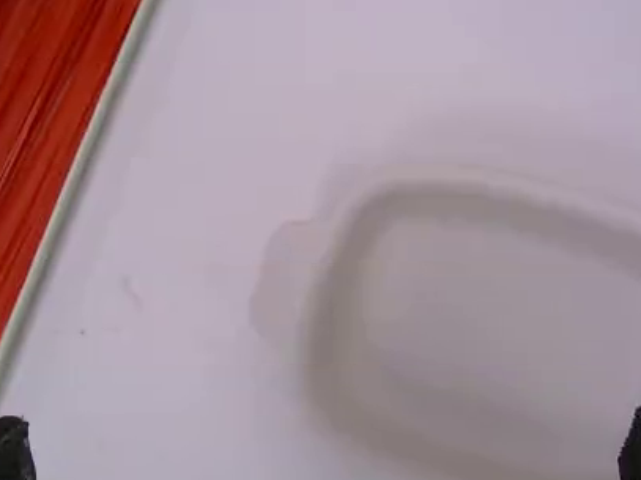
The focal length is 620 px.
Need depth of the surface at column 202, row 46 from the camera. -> 0.350 meters
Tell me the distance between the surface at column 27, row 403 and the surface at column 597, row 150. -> 0.331 meters
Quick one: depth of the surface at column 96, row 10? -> 0.350 meters
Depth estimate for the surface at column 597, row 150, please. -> 0.325 meters
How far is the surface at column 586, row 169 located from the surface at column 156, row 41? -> 0.249 meters
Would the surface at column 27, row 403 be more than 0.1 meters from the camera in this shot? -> yes
